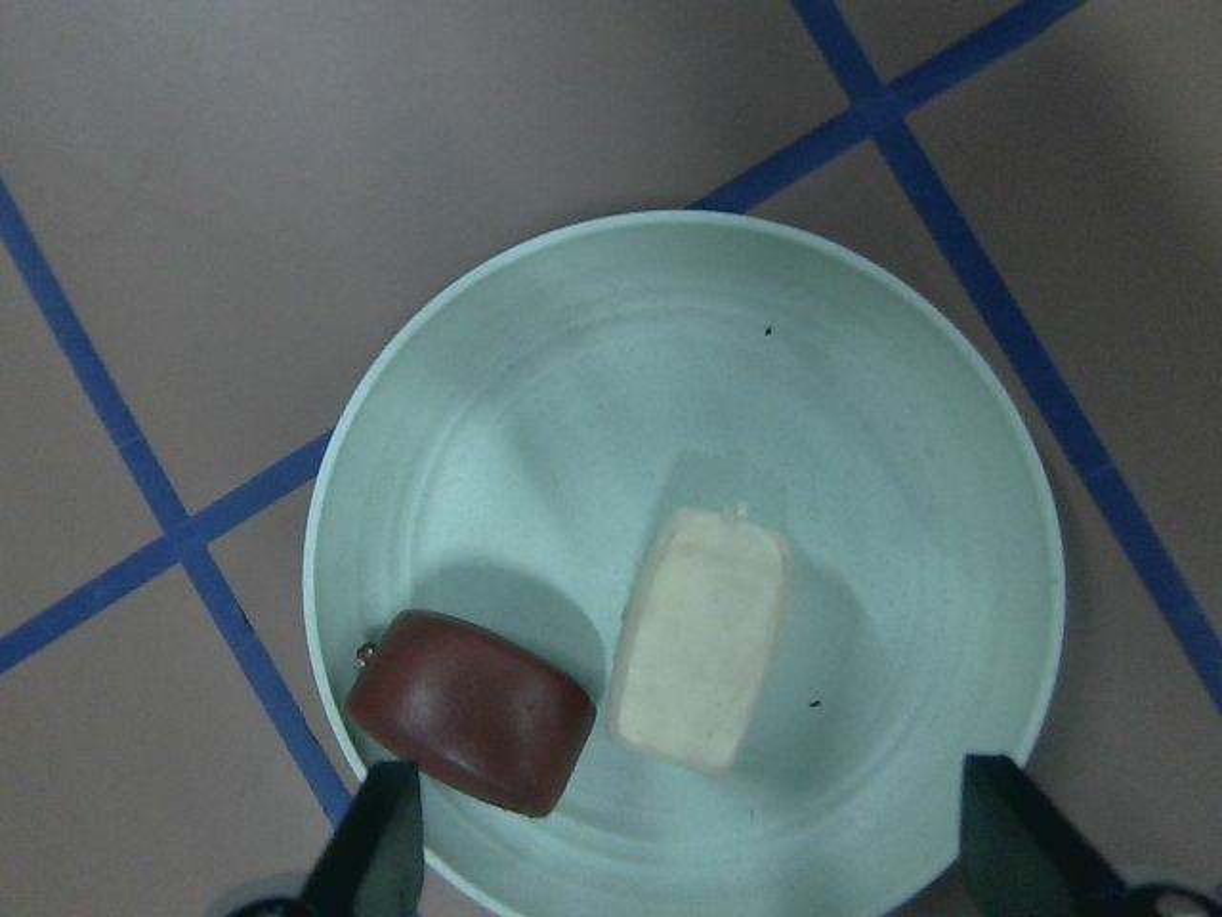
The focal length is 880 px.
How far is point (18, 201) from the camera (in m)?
0.272
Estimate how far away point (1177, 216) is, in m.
0.238
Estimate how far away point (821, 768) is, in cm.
25.1
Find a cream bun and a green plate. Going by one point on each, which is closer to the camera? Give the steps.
Cream bun: pixel (699, 640), depth ≈ 21.2 cm
Green plate: pixel (915, 421), depth ≈ 23.9 cm
Depths: 21.2 < 23.9
Closer: cream bun
